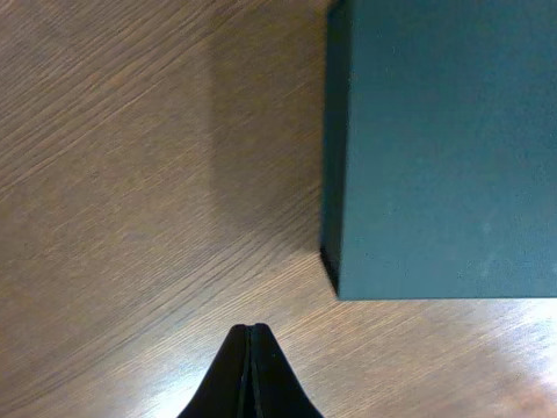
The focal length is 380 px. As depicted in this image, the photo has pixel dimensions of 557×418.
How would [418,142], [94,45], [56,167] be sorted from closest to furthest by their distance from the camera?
[418,142] < [94,45] < [56,167]

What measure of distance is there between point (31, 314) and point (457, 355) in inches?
15.07

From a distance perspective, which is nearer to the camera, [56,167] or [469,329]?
[56,167]

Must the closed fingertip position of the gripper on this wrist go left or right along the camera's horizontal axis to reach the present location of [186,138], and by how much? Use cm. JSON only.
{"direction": "left", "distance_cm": 6.4}

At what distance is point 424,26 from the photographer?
0.646 feet

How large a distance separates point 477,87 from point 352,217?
9.5 centimetres

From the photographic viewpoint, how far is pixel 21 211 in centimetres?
29.8

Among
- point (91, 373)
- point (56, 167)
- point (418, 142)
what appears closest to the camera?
point (418, 142)

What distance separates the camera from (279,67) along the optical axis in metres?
0.28

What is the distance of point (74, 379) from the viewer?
13.33 inches

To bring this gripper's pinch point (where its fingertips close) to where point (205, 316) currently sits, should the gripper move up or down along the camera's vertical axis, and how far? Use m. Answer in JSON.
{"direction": "down", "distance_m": 0.060}

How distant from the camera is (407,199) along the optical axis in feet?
0.72

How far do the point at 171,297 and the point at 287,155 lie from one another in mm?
157

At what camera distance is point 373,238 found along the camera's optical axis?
0.735 ft

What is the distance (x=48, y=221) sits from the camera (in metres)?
0.30

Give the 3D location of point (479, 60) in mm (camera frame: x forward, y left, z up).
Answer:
(202, -104, 77)

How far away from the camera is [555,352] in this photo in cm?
34.7

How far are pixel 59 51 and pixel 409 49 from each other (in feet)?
0.80

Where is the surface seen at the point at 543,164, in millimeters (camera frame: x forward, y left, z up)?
(216, -146, 25)

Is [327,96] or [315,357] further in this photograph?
[315,357]

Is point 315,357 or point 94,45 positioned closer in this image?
point 94,45

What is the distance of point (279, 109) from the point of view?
285 millimetres

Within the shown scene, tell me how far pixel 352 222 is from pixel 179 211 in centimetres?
14.8

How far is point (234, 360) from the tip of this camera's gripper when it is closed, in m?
0.02

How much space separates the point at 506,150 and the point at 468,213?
0.128 ft

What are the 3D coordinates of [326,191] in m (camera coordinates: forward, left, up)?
(0.293, -0.036, 0.014)

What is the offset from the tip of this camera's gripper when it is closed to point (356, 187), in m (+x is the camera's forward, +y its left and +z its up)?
(0.121, -0.051, 0.046)
